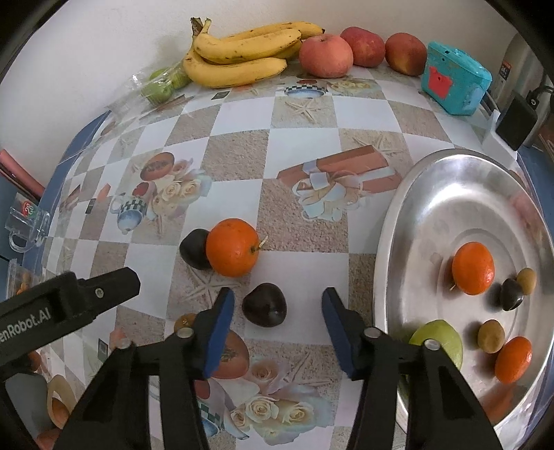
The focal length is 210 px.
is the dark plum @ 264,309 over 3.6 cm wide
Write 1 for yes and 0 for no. 0
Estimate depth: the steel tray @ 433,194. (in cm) 12.8 cm
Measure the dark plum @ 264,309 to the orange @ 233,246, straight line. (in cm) 4.0 cm
